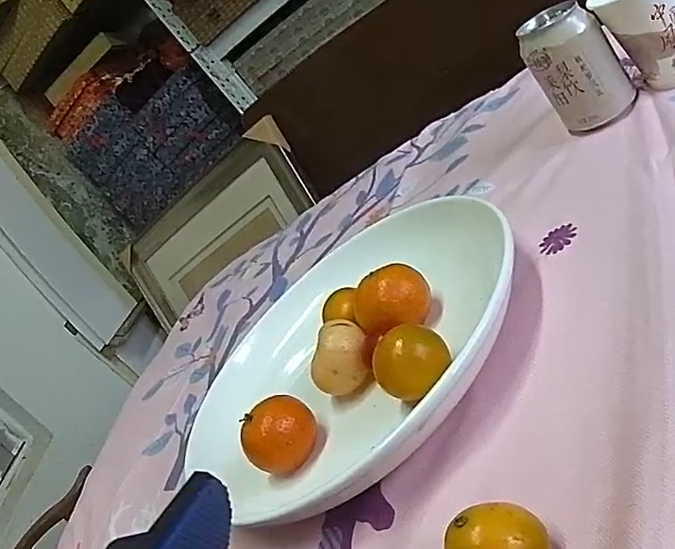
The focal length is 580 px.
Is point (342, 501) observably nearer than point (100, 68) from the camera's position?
Yes

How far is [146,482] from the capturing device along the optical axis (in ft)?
1.601

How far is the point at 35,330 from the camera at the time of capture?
1431 mm

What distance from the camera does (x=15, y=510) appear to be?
47.12 inches

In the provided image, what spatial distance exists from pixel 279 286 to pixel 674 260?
1.416ft

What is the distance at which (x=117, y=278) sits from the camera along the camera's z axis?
5.532 ft

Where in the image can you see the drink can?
(577,72)

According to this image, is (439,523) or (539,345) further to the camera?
(539,345)

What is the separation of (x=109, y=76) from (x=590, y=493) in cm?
174.1

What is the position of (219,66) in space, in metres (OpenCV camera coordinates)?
(-0.301, -0.498, 1.331)

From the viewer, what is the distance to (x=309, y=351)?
42.9cm

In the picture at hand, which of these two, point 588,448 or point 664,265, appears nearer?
point 588,448

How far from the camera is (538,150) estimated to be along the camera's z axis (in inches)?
17.25

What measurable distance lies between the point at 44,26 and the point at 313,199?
0.967 m

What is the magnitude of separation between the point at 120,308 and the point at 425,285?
1.505m

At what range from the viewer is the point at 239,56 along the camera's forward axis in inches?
53.33

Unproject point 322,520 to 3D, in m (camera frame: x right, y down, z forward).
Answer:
(-0.012, 0.127, 0.286)

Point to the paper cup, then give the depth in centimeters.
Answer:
(650, 25), 33.9 centimeters

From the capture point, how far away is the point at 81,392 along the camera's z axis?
4.800 feet
